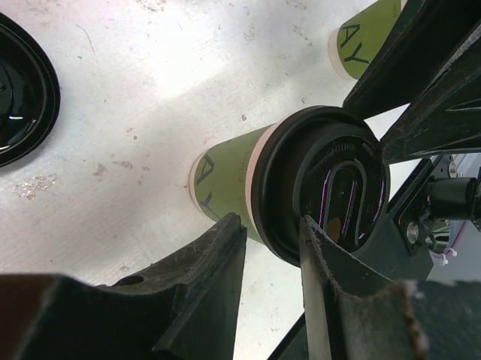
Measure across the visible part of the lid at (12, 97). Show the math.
Actual span ≈ 7.4 cm
Edges: (12, 21), (12, 161)
Span in pixels = 161 - 21 = 140 px
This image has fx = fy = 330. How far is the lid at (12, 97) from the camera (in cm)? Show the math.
Distance = focal length * actual span / span in pixels = 330 * 7.4 / 140 = 17.4 cm
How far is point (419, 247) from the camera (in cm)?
46.9
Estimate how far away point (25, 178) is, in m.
0.187
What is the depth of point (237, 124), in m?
0.282
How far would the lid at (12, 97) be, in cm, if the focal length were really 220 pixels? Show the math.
Distance = focal length * actual span / span in pixels = 220 * 7.4 / 140 = 11.6 cm
